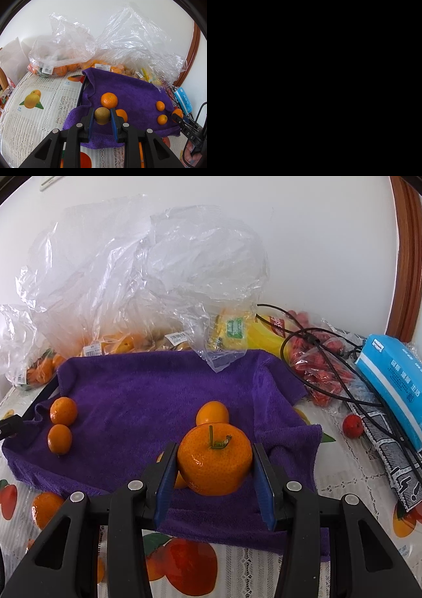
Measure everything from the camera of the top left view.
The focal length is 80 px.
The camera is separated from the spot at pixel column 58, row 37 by 13.7 cm.
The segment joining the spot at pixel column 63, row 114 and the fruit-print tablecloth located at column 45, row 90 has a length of 9.6 cm.
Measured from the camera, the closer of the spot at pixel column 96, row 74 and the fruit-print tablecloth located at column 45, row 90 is the fruit-print tablecloth located at column 45, row 90.
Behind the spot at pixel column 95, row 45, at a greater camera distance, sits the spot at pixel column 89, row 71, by 8.0 cm.
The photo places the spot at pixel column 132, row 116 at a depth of 19.3 cm.
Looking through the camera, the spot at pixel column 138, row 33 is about 10.2 cm away.
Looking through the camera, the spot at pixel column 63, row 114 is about 15.6 cm away.
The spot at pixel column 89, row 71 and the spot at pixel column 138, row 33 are 17.2 cm apart.
